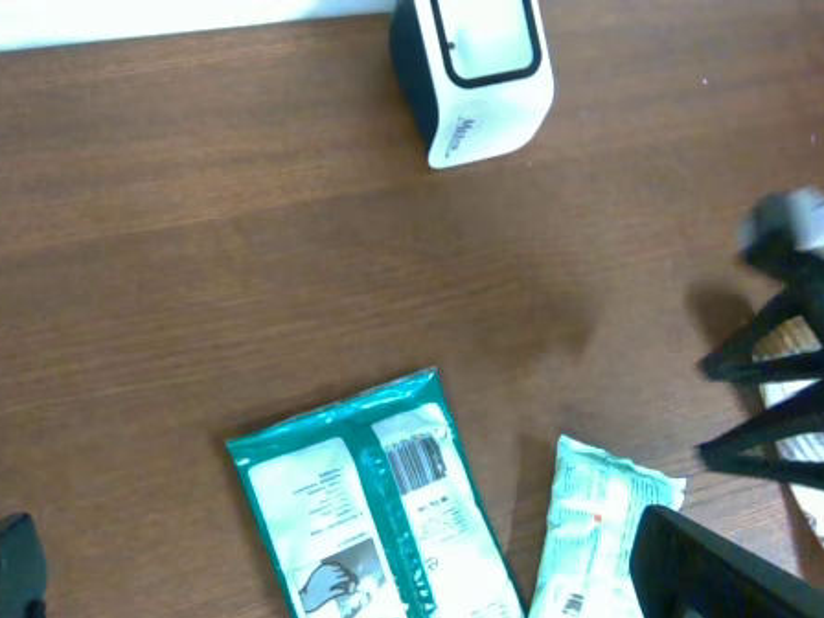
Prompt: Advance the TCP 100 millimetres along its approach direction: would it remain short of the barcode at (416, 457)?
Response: Yes

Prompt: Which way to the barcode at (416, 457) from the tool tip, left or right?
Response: Hmm, right.

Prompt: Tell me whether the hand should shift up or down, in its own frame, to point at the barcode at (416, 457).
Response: You'd move down.

